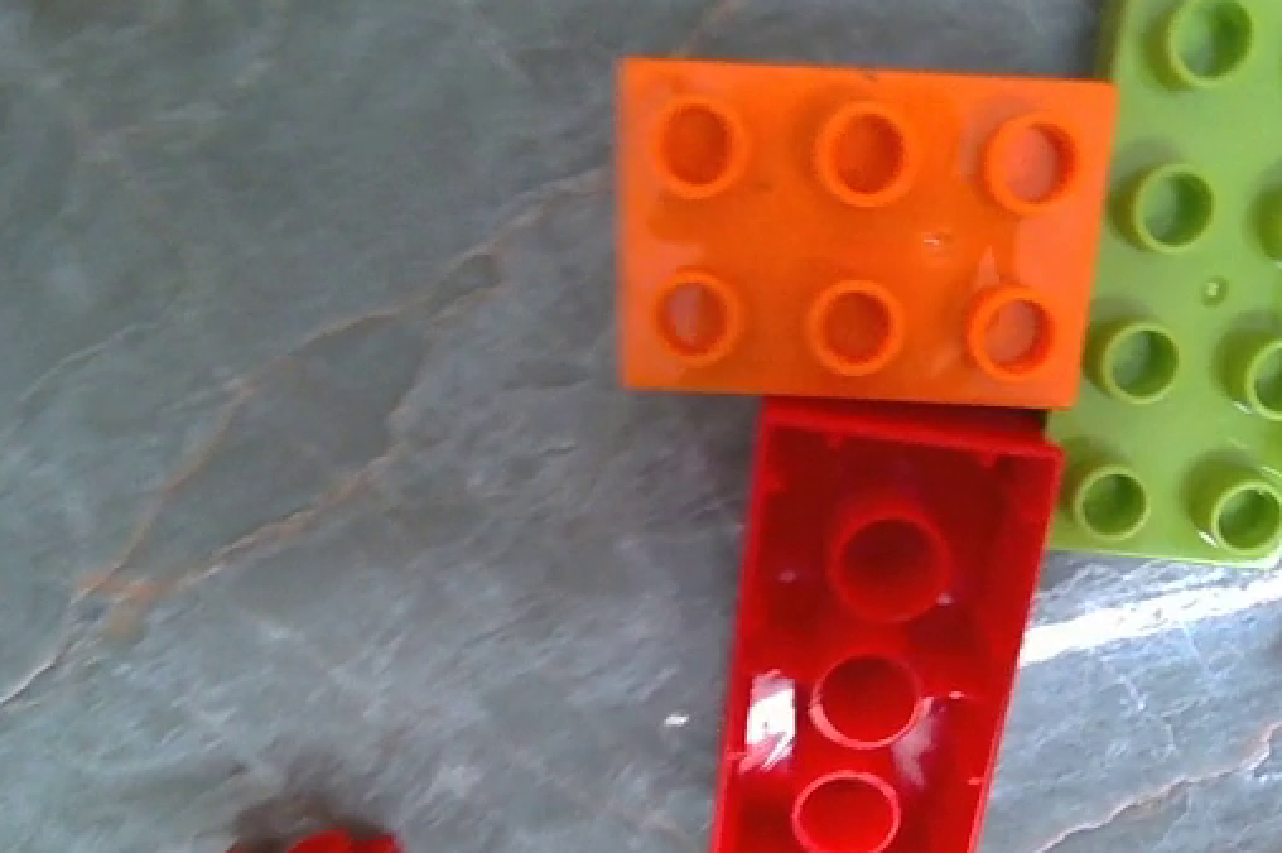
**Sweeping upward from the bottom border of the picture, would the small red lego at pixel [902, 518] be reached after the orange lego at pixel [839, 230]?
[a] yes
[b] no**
[b]

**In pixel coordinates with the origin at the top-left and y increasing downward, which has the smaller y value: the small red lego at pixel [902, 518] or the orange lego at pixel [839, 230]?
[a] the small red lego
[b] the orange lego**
[b]

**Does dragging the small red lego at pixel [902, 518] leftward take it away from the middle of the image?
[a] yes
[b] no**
[b]

